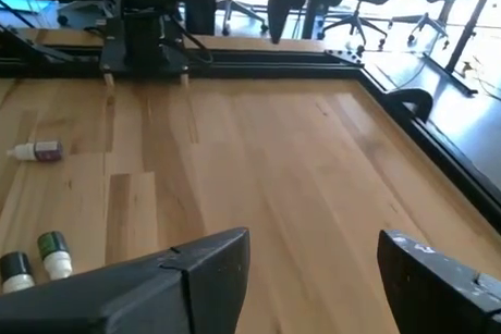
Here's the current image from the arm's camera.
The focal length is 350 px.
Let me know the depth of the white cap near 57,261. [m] The white cap near 57,261 sits about 0.277 m away.
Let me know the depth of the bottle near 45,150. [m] The bottle near 45,150 sits about 0.369 m away.
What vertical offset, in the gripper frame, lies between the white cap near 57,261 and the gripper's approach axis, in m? Shift 0.101 m down to line up.
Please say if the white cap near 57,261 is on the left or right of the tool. My answer: left.
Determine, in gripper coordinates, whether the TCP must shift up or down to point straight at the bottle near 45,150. You'd move down.
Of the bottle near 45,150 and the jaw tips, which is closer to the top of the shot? The bottle near 45,150 is closer to the top edge than the jaw tips.
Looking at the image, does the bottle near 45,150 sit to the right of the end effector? nope
